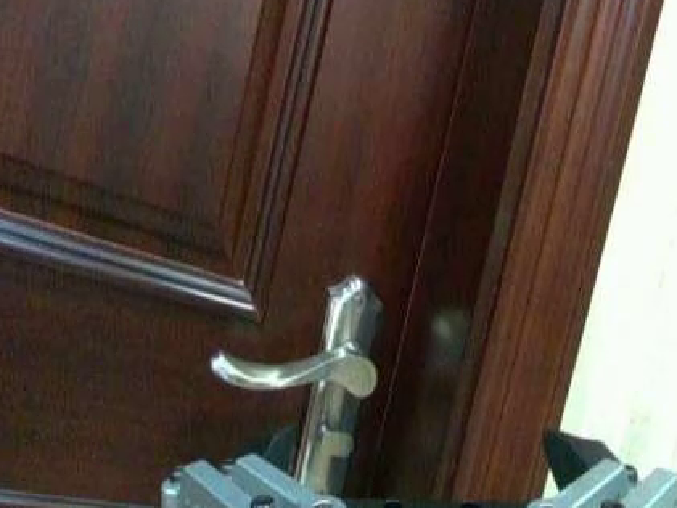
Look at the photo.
(1) Tell me if point (626, 383) is farther away than point (668, 500).
[A] Yes
[B] No
Solution: A
(2) For this image, determine the depth of point (158, 423).
[A] 20.7 cm
[B] 6.1 cm
[C] 11.3 cm
[D] 37.9 cm
Solution: D
(3) For this image, determine the depth of point (63, 147).
[A] 34.9 cm
[B] 53.5 cm
Solution: A
(4) Tell me the distance between point (158, 423) and point (660, 116).
[A] 5.3 cm
[B] 20.2 cm
[C] 10.3 cm
[D] 39.3 cm
Solution: D
(5) What's the z-distance of point (660, 116) from the camera?
[A] 18.3 cm
[B] 35.7 cm
Solution: B
(6) If I drew a straight line from point (626, 383) to point (63, 147), how long would it be?
[A] 20.4 cm
[B] 40.9 cm
Solution: B
(7) Along the viewing direction, how far away is point (595, 385)?
[A] 20.4 cm
[B] 36.7 cm
Solution: B
(8) I need to know: is point (90, 44) over 50 cm from the camera?
[A] No
[B] Yes
Solution: A
